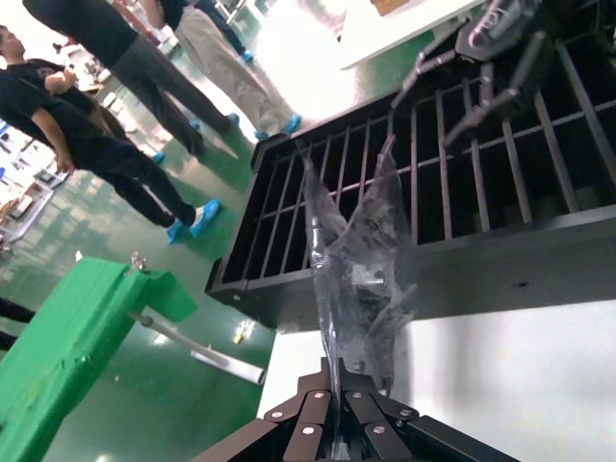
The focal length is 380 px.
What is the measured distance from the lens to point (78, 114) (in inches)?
81.65

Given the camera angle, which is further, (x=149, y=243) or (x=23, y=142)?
(x=23, y=142)

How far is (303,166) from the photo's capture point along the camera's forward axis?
676 mm

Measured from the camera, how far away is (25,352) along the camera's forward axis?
1.22 meters

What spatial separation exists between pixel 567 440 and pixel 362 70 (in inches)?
100.34

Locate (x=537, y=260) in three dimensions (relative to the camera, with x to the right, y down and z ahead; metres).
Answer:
(0.223, 0.030, 0.361)

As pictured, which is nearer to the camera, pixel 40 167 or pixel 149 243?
pixel 149 243

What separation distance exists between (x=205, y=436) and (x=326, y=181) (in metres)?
1.32

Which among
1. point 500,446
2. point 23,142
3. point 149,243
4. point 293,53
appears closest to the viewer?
point 500,446

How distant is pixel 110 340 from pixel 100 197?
12.722ft

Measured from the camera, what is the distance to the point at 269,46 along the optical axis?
4.00 meters

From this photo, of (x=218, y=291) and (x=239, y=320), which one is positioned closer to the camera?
(x=218, y=291)

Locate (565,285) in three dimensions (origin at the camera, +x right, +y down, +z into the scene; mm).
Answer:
(270, 59, 390)

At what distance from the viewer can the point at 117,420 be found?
1.82 metres

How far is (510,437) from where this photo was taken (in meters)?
0.39

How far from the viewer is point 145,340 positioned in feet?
6.86

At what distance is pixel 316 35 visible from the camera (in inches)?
136.49

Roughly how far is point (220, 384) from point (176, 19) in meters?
1.93

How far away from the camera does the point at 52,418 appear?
3.066ft

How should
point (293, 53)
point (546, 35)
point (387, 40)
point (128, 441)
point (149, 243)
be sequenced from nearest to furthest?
point (546, 35) → point (387, 40) → point (128, 441) → point (149, 243) → point (293, 53)

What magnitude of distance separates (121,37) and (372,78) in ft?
5.01

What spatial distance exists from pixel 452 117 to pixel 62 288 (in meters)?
1.43

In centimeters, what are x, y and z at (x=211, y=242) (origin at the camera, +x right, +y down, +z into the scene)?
(-59.7, 8.0, 237.6)
